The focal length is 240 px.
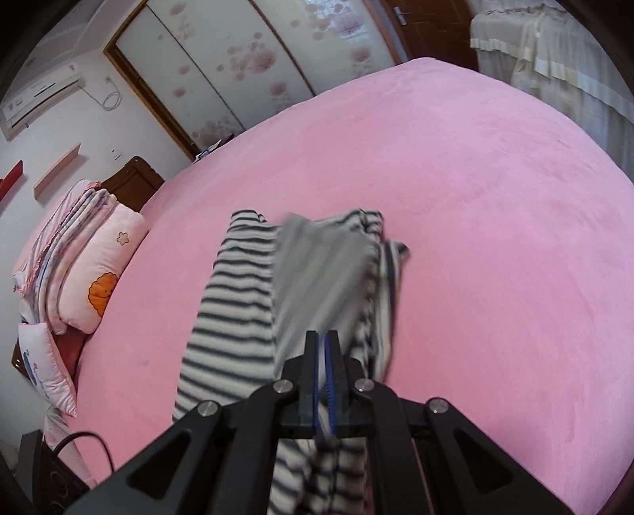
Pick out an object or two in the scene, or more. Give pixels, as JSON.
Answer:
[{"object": "striped garment", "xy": [234, 309]}, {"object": "white cover", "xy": [555, 67]}]

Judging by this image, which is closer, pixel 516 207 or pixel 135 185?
pixel 516 207

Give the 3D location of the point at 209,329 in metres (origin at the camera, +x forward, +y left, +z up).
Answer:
(0.233, 0.115, -0.059)

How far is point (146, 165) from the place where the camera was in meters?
1.452

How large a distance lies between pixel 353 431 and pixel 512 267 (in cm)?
18.6

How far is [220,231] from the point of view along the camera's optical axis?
467 millimetres

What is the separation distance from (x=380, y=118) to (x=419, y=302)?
0.454 metres

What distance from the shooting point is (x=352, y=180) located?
1.110ft

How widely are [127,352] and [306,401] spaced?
558mm

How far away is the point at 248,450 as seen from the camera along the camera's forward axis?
0.160 ft

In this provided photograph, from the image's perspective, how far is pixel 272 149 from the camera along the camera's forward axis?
668 millimetres

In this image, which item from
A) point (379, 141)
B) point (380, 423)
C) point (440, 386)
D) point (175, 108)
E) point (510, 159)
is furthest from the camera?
point (175, 108)

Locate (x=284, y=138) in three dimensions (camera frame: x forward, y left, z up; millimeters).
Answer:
(688, 108, 431)

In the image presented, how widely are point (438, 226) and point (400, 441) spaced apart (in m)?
0.215

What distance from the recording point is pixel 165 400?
0.838 feet

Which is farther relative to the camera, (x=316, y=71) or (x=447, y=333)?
(x=316, y=71)

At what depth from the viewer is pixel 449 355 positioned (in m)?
0.150

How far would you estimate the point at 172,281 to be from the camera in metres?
0.453
